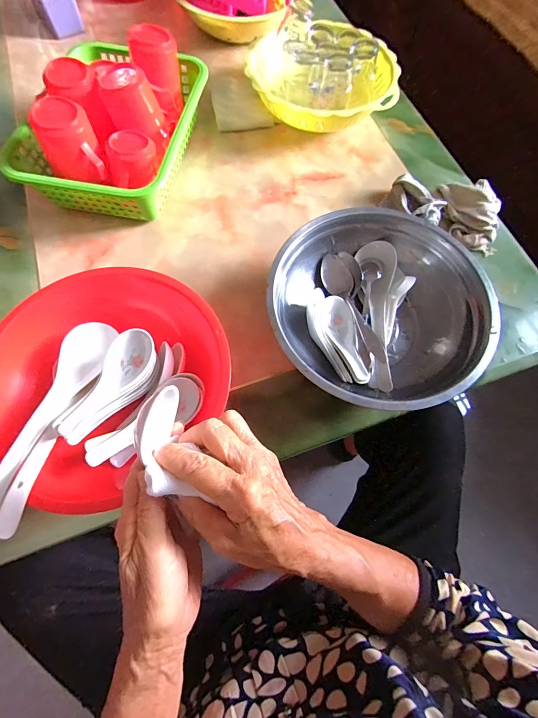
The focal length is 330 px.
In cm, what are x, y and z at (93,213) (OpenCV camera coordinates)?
(-26.0, -21.5, 49.6)

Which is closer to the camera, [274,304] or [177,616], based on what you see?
[177,616]

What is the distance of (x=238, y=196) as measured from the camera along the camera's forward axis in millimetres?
524

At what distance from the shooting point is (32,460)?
0.305 metres

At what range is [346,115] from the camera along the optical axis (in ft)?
1.689

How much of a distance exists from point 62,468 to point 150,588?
0.565 feet

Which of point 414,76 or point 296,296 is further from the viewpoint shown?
point 414,76

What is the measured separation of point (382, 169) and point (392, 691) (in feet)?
2.084

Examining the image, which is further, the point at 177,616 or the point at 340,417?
the point at 340,417

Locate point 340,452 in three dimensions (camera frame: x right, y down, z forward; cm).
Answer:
(18.2, 23.7, 84.6)

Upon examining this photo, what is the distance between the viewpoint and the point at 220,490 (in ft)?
0.689

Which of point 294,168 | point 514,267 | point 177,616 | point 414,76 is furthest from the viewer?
point 414,76

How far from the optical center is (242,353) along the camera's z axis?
43.5cm

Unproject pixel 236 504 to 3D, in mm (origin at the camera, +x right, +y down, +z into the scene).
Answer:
(-20, 90, 207)

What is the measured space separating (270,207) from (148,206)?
0.590 ft

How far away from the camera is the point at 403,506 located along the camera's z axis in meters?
0.483

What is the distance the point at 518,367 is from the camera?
442mm

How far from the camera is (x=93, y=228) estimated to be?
49.2 centimetres

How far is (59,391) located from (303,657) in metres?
0.342

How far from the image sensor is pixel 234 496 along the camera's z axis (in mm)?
207

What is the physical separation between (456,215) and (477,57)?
0.698 metres

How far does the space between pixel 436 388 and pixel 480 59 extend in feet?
3.170

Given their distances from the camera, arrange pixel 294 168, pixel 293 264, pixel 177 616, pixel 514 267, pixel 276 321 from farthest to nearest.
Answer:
pixel 294 168 → pixel 514 267 → pixel 293 264 → pixel 276 321 → pixel 177 616
